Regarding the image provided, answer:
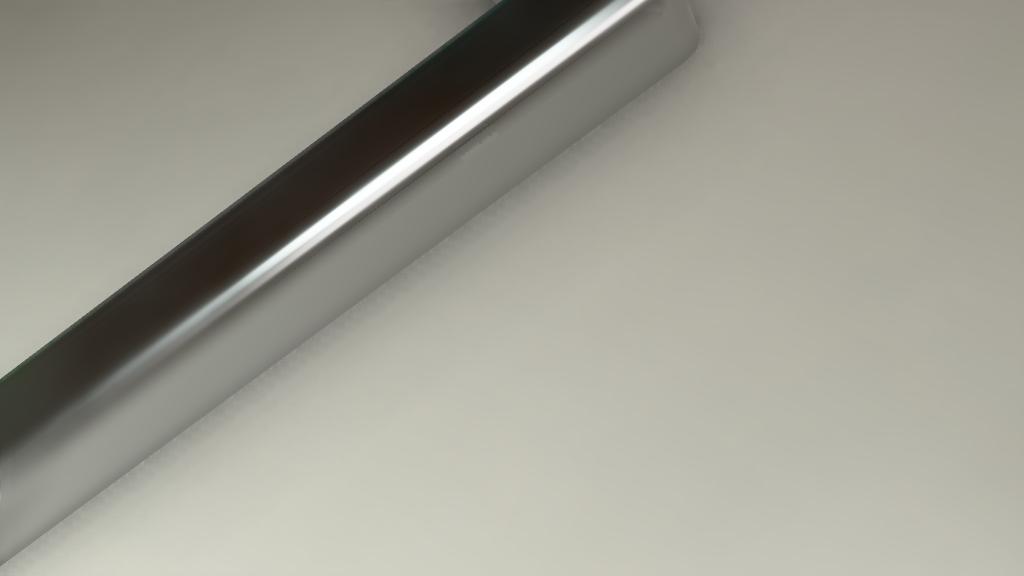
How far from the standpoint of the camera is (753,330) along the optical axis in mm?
230

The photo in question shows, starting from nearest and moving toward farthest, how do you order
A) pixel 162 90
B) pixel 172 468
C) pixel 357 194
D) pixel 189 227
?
pixel 357 194 → pixel 172 468 → pixel 189 227 → pixel 162 90

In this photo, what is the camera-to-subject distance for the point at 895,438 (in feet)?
0.67

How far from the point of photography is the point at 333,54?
34.5 cm

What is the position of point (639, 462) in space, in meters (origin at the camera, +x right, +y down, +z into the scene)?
(0.030, 0.041, 0.226)

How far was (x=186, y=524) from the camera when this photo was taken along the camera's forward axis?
273 mm

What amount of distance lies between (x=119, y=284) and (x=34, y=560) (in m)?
0.09

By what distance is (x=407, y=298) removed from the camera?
27.8 cm

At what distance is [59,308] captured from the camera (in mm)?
342

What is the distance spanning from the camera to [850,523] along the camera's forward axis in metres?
0.20

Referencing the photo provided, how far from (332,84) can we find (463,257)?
10.0cm

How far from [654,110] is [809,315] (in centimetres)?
7.9

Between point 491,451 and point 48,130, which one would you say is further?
point 48,130

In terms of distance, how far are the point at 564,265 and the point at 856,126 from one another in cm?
8.2

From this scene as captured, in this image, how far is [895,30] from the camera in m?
0.25

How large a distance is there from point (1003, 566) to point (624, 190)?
0.13 m

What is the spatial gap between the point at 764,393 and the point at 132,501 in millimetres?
185

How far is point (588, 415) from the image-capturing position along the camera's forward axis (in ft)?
0.78

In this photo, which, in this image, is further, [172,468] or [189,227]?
[189,227]

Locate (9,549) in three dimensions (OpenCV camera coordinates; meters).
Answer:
(-0.151, 0.079, 0.292)

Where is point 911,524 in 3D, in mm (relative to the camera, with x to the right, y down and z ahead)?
(81, 48, 196)

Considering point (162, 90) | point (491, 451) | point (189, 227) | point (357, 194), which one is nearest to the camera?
point (491, 451)

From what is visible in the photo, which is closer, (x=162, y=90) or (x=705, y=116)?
(x=705, y=116)
